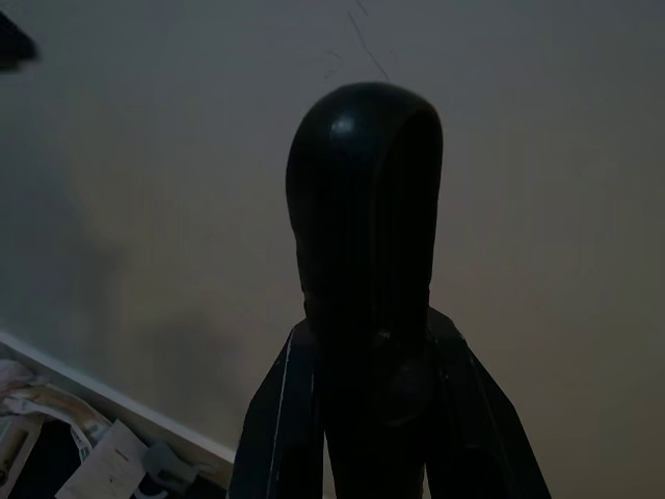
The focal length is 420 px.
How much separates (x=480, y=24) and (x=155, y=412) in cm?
76.0

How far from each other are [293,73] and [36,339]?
73.0 centimetres

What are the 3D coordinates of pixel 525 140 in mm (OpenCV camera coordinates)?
(148, -78, 320)

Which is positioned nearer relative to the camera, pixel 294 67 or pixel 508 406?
pixel 508 406

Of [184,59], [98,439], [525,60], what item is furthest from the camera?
[98,439]

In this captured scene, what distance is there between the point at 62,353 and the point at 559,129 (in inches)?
33.39

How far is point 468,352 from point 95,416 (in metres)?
0.86

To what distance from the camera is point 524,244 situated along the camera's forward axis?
14.13 inches

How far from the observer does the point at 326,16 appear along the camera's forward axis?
0.33 meters

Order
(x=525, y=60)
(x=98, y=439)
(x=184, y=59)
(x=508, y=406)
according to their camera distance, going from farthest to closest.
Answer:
(x=98, y=439) → (x=184, y=59) → (x=525, y=60) → (x=508, y=406)

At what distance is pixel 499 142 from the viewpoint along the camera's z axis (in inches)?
12.90

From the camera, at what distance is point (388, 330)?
6.5cm

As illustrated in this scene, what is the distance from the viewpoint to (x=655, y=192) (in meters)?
0.31

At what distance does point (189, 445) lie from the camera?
2.392 feet

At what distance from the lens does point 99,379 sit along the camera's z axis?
75.8cm

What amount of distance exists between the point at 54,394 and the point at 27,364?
91 mm

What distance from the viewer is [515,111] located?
31.3 centimetres

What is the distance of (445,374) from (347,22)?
0.32 meters

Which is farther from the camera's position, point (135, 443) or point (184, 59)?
point (135, 443)

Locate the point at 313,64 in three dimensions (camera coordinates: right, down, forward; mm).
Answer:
(-16, -149, 350)

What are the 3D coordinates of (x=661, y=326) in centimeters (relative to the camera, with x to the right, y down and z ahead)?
(27.7, 7.0, 35.2)

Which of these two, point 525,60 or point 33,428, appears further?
point 33,428

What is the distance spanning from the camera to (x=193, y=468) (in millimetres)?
737
